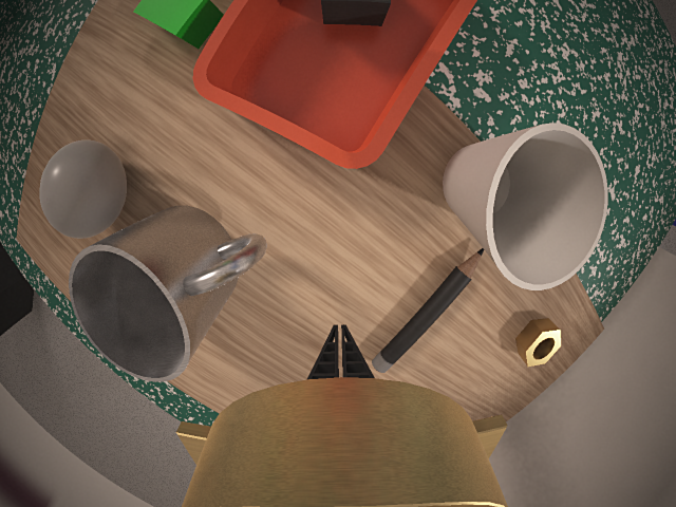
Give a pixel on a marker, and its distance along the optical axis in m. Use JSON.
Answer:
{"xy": [427, 314], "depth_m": 0.197}

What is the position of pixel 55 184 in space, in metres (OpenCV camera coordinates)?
(-0.163, -0.040, 0.110)

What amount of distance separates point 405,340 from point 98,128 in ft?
0.94

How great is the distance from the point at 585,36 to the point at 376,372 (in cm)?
34.4

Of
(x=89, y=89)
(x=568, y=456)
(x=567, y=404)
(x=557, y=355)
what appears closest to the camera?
(x=89, y=89)

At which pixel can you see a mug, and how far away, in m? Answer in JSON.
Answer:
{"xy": [136, 302], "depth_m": 0.173}

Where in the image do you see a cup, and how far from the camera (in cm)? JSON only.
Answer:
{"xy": [531, 201], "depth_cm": 15.4}

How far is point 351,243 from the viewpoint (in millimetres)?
193

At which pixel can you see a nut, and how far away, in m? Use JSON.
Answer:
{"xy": [533, 337], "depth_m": 0.205}

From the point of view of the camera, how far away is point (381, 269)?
0.654 ft

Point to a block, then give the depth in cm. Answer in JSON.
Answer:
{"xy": [183, 18], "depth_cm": 11.1}

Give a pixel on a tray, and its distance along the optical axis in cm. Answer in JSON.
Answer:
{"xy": [325, 71], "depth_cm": 15.1}

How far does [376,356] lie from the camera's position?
0.718 feet

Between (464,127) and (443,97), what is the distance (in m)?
0.02

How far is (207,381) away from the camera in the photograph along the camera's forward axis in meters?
0.24

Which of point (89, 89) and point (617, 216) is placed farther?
point (617, 216)

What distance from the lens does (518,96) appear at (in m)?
0.16

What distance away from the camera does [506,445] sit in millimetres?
460

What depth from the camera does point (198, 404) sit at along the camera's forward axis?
0.26 m

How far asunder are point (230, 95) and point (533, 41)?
0.21 meters

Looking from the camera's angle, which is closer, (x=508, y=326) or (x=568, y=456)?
(x=508, y=326)

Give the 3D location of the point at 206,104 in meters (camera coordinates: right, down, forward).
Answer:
(-0.084, -0.096, 0.158)

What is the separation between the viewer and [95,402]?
145.2 cm
